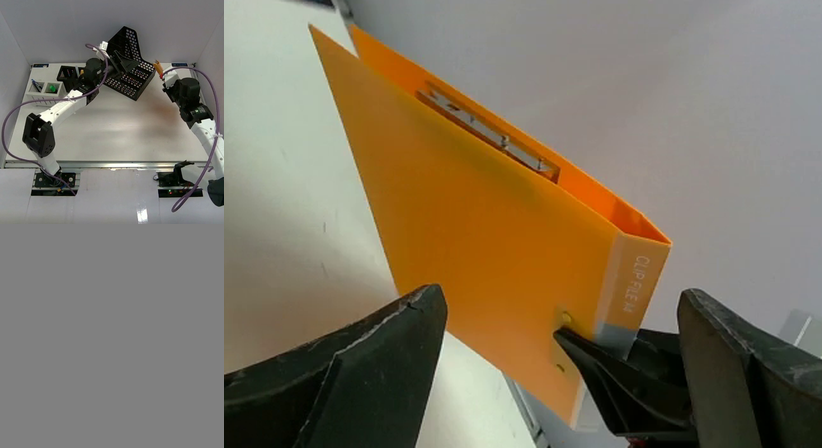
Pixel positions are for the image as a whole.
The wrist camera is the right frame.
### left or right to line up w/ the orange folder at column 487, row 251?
Left.

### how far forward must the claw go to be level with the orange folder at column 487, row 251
12.1 cm.

